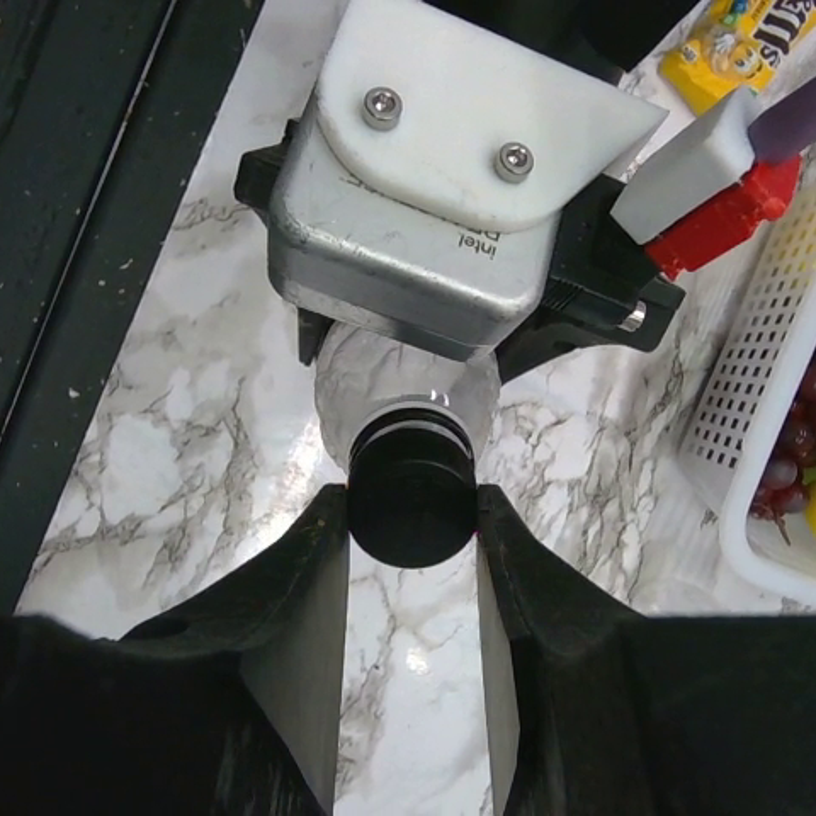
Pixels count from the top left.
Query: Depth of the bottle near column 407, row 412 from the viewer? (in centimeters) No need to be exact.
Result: It's 16 centimeters away.
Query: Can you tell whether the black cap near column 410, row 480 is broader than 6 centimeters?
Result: No.
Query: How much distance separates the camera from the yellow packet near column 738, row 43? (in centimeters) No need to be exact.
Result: Close to 37 centimeters.
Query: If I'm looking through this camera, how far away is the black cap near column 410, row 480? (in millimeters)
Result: Close to 138 millimeters.
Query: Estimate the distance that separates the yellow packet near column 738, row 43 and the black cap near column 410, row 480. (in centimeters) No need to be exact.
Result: That's roughly 36 centimeters.
